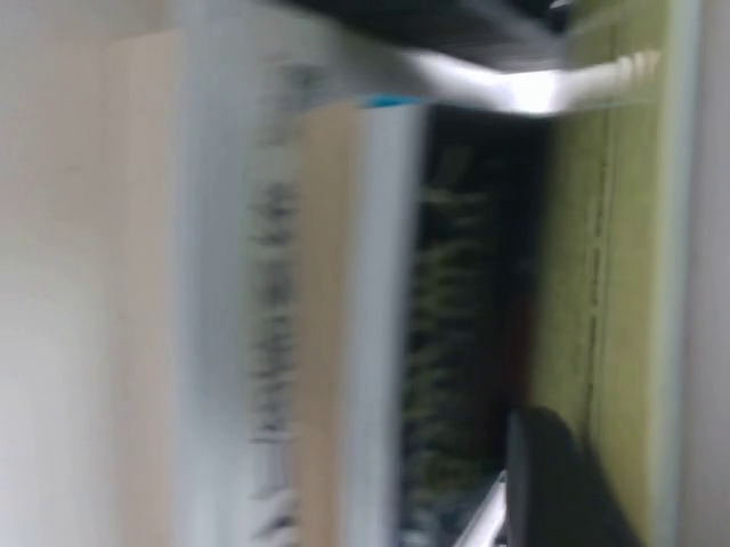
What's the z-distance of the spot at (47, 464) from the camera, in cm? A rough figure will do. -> 19
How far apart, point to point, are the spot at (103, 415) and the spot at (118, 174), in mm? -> 72
